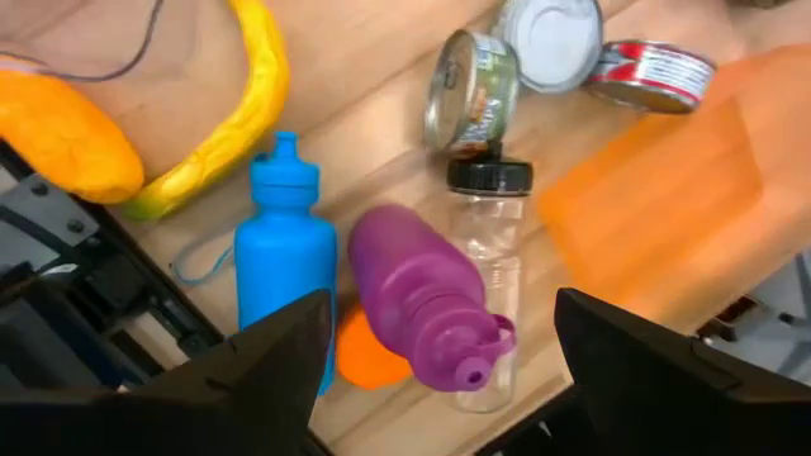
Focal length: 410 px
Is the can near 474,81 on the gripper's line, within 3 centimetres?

No

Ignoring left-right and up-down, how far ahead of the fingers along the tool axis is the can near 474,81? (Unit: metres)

Around 0.179 metres

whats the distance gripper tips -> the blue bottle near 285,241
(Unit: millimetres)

Around 193 millimetres

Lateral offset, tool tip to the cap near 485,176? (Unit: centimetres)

Right 4.5 centimetres

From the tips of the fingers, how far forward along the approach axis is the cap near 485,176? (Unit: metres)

Around 0.200 metres

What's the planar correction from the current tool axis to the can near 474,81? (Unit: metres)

Right 0.031 metres, then up 0.056 metres

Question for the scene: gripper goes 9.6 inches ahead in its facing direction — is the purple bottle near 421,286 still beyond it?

No

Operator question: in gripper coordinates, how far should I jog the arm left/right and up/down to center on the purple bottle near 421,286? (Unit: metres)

Left 0.004 metres, then down 0.049 metres

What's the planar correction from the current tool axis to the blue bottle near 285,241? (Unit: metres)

Left 0.094 metres, then down 0.046 metres

